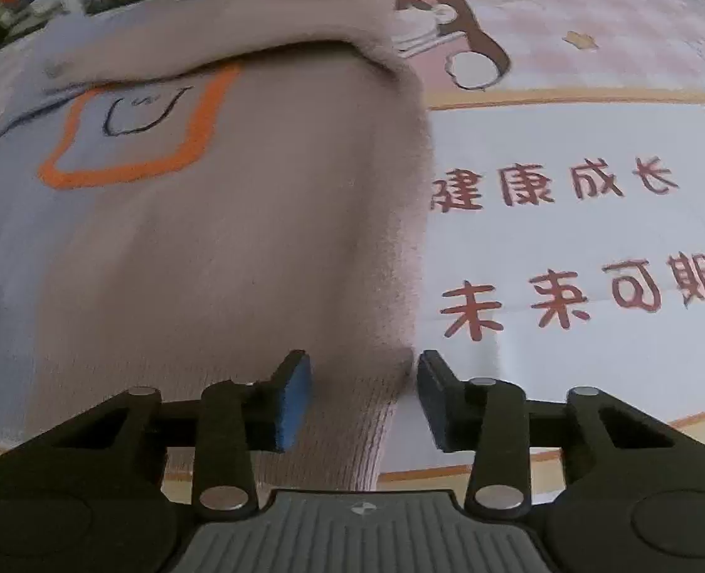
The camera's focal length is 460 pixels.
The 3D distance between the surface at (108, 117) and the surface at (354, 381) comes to 26.9 cm.
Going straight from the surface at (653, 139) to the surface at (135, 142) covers 31.3 cm.
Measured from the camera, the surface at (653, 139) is 21.7 cm away.
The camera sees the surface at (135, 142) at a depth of 26.5 cm.
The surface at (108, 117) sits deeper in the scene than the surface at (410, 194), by 8.6 cm.
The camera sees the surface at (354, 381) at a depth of 14.6 cm.
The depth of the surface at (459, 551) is 4.9 cm.
